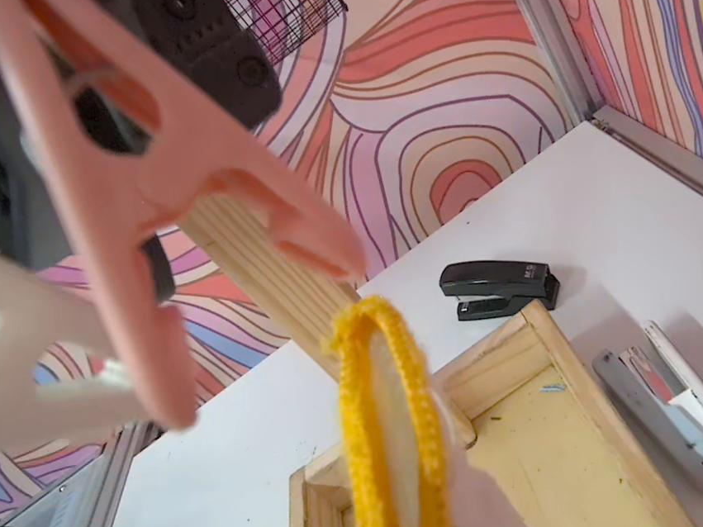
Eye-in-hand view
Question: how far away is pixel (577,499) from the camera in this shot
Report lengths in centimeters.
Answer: roughly 33.6 cm

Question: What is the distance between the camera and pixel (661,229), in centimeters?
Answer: roughly 43.9 cm

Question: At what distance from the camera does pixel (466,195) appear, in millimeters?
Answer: roughly 729 mm

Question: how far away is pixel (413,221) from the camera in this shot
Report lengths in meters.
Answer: roughly 0.740 m

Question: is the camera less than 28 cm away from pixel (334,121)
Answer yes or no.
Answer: no

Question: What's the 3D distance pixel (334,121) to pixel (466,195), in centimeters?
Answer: roughly 19.6 cm

